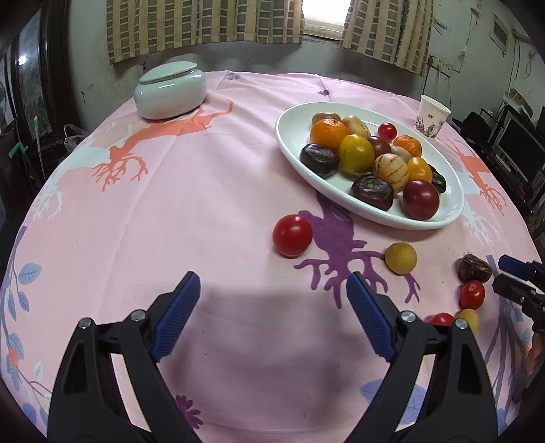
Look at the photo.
1. If the robot collected items in top-down order as shown in the photo, which of the small yellow fruit near (400, 256) or the orange fruit near (409, 143) would be collected earlier?
The orange fruit
2. Would the orange fruit near (409, 143) be left of centre in a horizontally flipped copy of this image?
Yes
3. Scanning the image column by column from left to right, which do you reach first, the red tomato near (292, 232) or the small yellow fruit near (400, 256)?
The red tomato
4. Rotate the picture 90 degrees clockwise. Does the red tomato near (292, 232) end up above or below the orange fruit near (409, 143)?
Above
